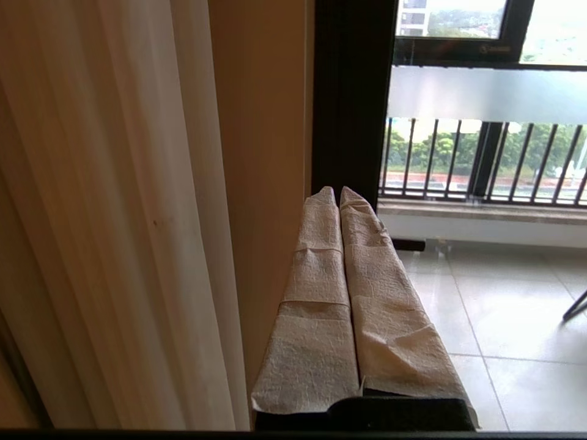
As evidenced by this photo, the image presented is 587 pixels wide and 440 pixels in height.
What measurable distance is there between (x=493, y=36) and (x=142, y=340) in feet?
6.69

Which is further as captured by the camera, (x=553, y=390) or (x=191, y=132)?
(x=553, y=390)

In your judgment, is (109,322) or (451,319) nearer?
(109,322)

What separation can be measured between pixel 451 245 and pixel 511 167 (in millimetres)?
515

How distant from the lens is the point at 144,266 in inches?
17.21

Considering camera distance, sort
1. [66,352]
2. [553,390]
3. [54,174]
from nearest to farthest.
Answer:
[54,174]
[66,352]
[553,390]

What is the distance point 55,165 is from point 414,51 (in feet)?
6.28

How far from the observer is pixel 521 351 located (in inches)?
63.82

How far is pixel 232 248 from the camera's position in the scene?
528mm

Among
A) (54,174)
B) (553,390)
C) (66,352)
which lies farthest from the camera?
(553,390)

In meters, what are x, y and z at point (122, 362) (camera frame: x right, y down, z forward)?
(-0.210, 0.177, 0.492)

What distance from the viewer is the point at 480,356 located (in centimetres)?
161.6

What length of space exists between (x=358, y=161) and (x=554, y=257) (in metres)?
2.00

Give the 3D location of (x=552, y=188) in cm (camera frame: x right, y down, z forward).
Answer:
(138.3, -16.8, 208.5)

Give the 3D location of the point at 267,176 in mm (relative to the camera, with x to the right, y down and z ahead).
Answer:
(-33, -54, 513)

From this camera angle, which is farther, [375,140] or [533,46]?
[533,46]

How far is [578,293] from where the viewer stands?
1877 mm

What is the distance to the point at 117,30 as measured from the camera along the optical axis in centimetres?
33.7

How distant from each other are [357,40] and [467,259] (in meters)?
1.84

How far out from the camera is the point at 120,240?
41.2 cm

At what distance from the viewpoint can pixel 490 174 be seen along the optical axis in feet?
6.93

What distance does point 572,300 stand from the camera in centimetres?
184.3

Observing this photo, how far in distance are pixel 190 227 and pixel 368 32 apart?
327 mm
